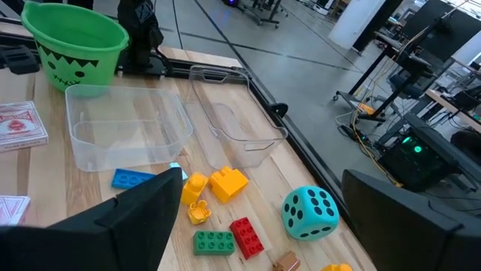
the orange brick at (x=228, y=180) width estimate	63 mm
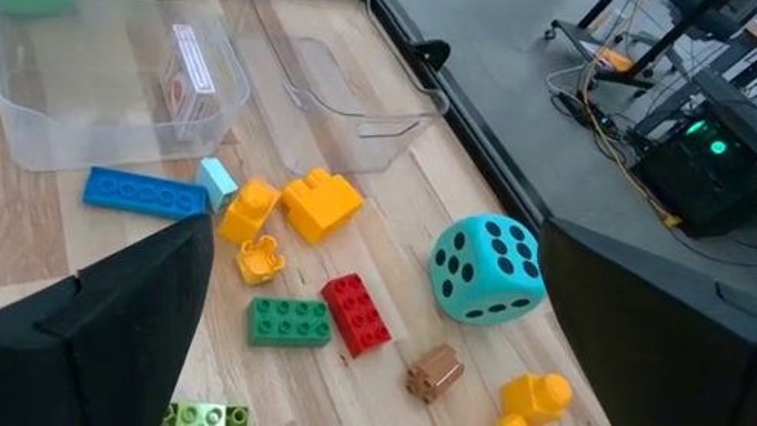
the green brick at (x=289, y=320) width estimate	35 mm
